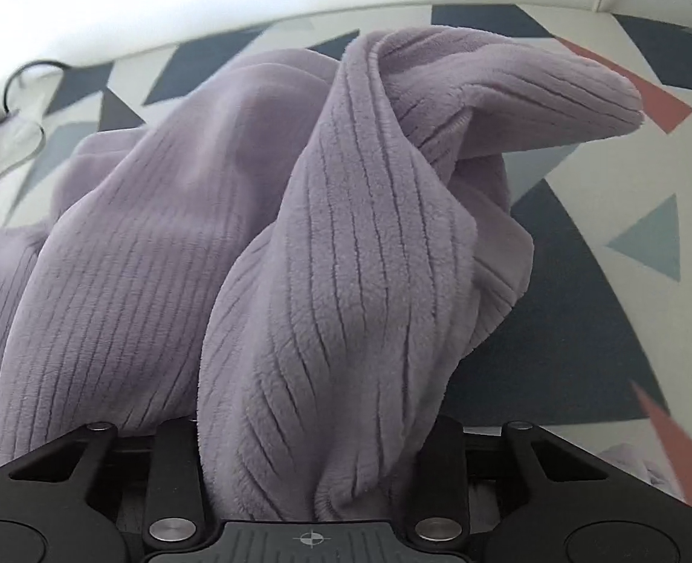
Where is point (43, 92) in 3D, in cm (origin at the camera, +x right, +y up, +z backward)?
(-38.5, 24.9, -44.7)

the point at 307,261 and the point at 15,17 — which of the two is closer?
the point at 307,261

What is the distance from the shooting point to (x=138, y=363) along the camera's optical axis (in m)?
0.085

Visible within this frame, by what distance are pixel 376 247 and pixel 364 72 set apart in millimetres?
35

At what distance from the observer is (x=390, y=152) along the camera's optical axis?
0.242 feet

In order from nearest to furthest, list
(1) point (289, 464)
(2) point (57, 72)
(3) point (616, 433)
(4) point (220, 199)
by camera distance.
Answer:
(1) point (289, 464) → (4) point (220, 199) → (3) point (616, 433) → (2) point (57, 72)

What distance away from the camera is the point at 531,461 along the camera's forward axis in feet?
0.243

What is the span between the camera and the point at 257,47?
0.374 meters

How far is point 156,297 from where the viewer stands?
87 mm

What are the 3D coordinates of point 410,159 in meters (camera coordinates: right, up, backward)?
(0.011, 0.020, -0.073)

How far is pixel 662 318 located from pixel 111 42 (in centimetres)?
58.2

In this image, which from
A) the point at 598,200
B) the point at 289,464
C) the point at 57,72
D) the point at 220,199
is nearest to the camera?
the point at 289,464

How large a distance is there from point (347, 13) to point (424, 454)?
415mm

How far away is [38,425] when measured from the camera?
0.076 metres

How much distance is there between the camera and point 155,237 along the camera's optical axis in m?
0.090

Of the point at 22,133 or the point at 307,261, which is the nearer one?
the point at 307,261

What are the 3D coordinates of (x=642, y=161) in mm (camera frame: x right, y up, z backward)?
(184, 73, -225)

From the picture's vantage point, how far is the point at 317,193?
0.073 meters

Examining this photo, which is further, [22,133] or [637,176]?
[22,133]

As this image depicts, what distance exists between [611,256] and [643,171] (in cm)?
7.6

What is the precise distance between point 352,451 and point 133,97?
429 mm

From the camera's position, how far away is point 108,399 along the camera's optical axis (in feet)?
0.274

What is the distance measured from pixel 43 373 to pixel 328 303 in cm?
6.4
